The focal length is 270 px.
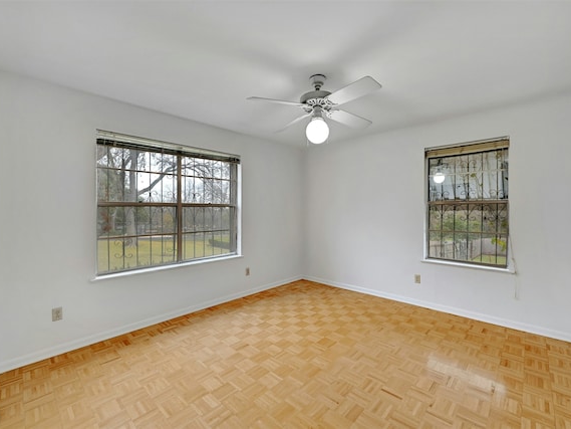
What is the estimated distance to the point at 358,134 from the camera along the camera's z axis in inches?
162

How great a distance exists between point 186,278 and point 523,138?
422 centimetres

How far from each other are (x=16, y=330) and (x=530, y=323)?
4.92m

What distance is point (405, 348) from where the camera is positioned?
101 inches

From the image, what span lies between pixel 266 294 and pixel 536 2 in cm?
403

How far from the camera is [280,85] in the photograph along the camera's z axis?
2526 mm

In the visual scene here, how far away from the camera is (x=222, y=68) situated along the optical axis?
7.44 feet

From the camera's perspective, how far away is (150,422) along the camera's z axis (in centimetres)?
171

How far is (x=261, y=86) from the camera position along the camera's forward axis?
2.56 metres

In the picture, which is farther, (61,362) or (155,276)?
(155,276)

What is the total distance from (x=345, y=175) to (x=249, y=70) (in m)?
2.63

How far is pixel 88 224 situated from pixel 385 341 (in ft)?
10.4

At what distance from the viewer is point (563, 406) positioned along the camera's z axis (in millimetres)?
1788

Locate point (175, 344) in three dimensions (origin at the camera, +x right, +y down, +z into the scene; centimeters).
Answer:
(-108, 127, 271)

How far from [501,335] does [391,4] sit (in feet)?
10.6

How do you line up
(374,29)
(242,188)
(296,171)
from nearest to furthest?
1. (374,29)
2. (242,188)
3. (296,171)

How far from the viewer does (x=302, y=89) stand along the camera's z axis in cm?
260

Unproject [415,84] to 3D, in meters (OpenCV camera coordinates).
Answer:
(1.21, -1.19, 2.49)

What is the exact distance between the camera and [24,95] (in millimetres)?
2404

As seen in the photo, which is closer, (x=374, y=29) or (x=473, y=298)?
(x=374, y=29)

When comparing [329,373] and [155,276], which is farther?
[155,276]

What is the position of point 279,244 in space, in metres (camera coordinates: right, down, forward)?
(-0.10, 0.52, 4.70)

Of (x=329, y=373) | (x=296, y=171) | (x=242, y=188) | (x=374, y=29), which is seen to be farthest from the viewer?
(x=296, y=171)
